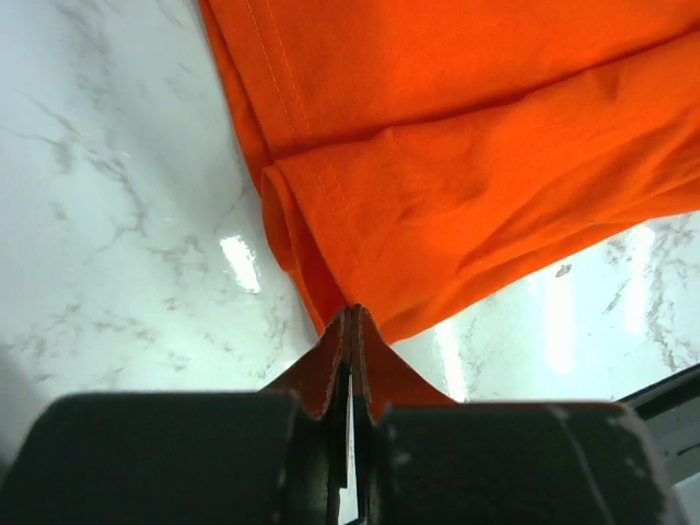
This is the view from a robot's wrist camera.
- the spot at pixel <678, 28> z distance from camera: 183 millimeters
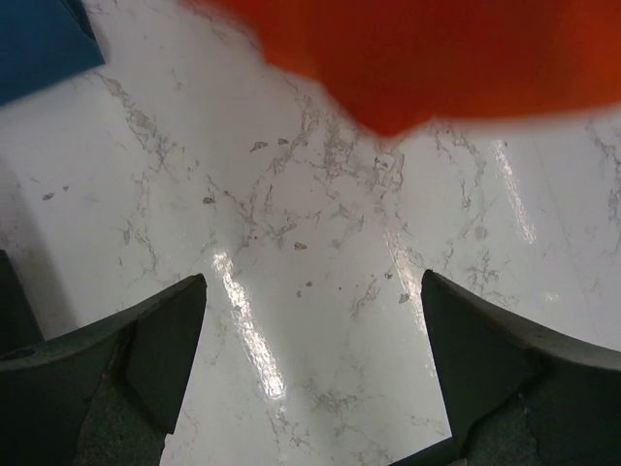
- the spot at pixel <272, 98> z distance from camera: 320 millimeters
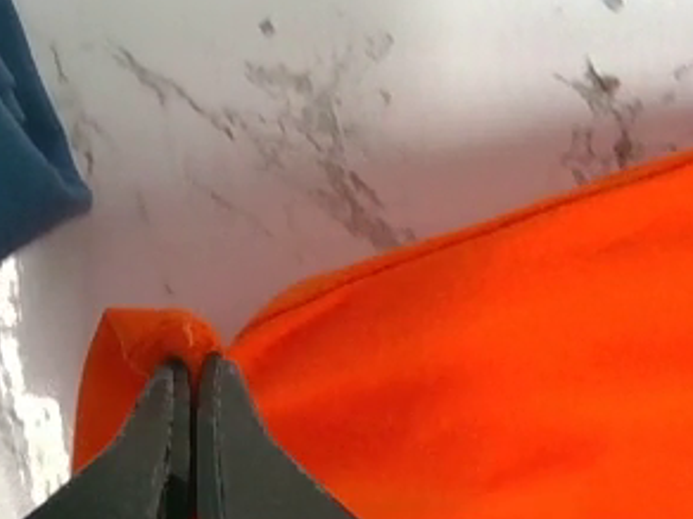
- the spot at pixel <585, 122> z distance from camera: 227 millimeters
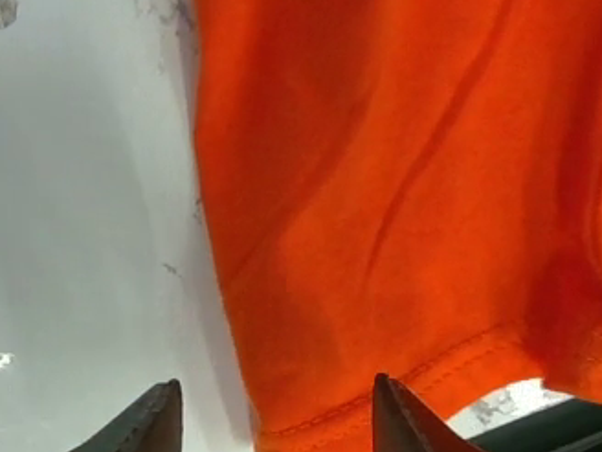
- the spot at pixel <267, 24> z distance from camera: 146 millimeters
